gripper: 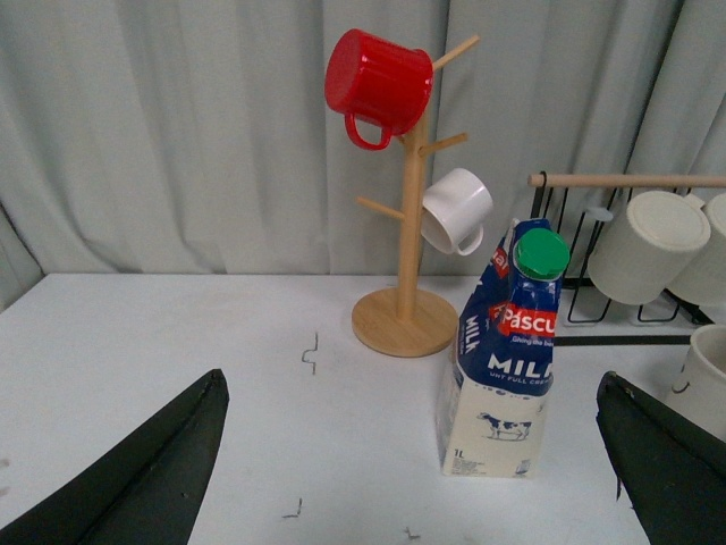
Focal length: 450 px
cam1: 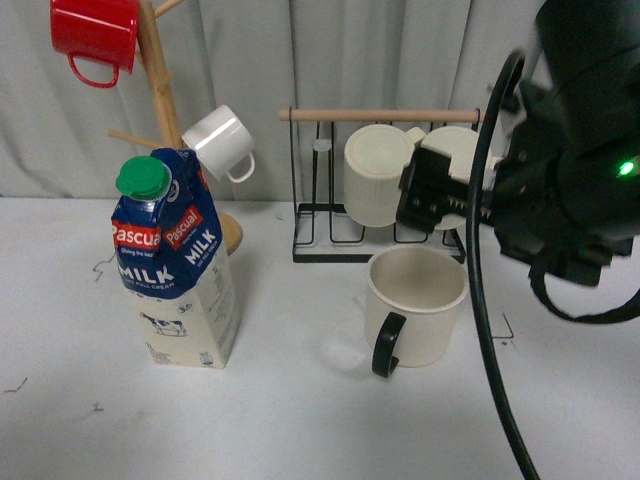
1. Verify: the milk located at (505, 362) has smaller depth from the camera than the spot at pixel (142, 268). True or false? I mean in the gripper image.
true
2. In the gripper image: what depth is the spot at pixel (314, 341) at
522 mm
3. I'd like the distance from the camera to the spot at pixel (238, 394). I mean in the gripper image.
450 mm
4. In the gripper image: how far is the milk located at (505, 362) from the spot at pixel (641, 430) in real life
218 mm
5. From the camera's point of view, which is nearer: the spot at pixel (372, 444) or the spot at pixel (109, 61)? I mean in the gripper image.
the spot at pixel (372, 444)
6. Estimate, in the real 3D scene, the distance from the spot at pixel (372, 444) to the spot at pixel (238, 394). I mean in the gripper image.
146 mm
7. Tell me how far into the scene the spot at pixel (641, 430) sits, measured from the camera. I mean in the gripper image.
85 mm
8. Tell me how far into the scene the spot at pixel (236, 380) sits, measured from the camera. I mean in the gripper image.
466 mm
